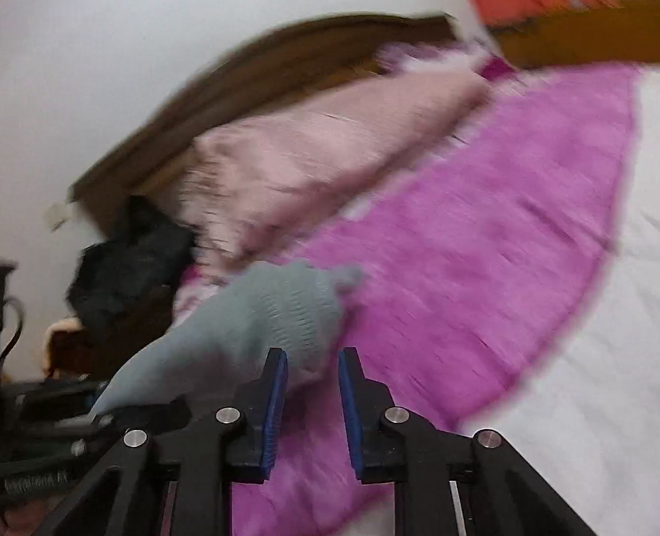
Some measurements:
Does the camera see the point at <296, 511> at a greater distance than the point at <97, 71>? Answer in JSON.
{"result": false}
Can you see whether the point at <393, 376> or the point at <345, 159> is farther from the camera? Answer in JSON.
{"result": "point at <345, 159>"}
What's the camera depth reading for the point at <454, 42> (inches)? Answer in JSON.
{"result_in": 48.9}
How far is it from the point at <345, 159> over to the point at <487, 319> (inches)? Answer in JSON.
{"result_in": 16.0}
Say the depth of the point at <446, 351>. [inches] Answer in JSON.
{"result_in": 7.7}
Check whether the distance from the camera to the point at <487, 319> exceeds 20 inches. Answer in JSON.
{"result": false}
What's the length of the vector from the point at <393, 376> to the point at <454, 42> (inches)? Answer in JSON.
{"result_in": 70.9}
